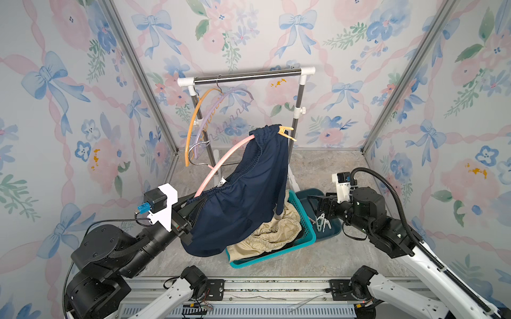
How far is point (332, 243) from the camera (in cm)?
87.8
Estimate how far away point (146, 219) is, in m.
0.354
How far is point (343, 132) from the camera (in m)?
1.176
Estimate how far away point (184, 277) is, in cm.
65.2
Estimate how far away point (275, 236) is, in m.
0.752
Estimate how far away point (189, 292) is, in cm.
62.1
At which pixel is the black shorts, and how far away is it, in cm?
(300, 236), 81.5 cm
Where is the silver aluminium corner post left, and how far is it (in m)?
(152, 97), 0.973 m
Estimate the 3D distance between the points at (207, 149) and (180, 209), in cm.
52.0
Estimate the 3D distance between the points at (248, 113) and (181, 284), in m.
0.826
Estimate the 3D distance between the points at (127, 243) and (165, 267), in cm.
58.4
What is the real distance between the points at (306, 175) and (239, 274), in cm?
60.3
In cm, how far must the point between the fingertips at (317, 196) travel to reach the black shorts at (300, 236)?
21.9
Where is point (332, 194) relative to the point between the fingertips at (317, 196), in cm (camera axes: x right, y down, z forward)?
5.3, -0.6, -0.2
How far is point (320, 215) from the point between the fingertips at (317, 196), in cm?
9.4
